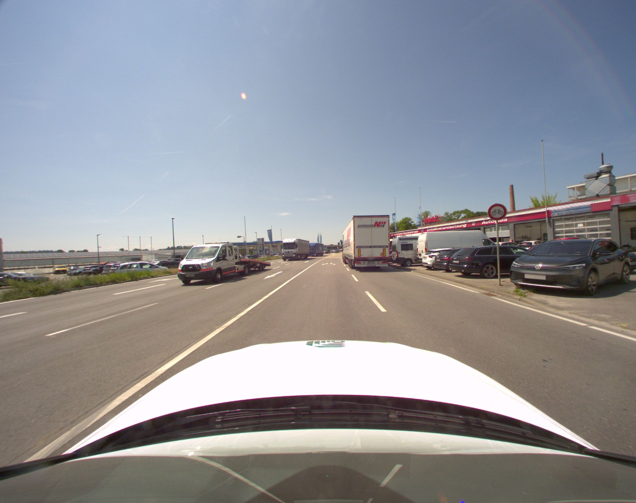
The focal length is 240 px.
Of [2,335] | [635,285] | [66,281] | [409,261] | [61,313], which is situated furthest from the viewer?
[409,261]

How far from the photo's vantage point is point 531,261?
25.2ft

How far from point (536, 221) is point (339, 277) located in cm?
2745

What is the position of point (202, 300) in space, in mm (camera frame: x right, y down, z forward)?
(-3996, 1665, 7934)

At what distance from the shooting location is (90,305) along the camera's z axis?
8067mm

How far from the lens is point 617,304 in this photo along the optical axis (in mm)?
5732

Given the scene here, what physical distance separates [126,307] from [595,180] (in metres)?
49.3

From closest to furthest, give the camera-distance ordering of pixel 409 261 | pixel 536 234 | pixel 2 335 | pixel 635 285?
1. pixel 2 335
2. pixel 635 285
3. pixel 409 261
4. pixel 536 234

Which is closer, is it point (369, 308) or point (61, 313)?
point (369, 308)

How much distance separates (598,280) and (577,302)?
2.02 metres

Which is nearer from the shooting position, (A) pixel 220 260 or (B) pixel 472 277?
(B) pixel 472 277

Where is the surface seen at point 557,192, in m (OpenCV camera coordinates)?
(41.00, -9.80, 41.45)

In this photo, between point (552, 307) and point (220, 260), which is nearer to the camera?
point (552, 307)

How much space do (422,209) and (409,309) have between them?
137 ft

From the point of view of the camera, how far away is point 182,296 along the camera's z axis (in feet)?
29.7

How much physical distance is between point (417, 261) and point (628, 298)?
47.6ft

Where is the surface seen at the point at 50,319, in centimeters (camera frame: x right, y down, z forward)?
(-725, 182, 634)

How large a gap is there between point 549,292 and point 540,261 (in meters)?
1.03

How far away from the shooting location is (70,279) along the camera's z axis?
12633 millimetres

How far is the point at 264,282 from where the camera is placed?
39.7ft

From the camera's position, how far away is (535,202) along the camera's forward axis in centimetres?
4399

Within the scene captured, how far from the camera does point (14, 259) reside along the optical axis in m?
63.9

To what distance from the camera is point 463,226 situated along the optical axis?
117 ft
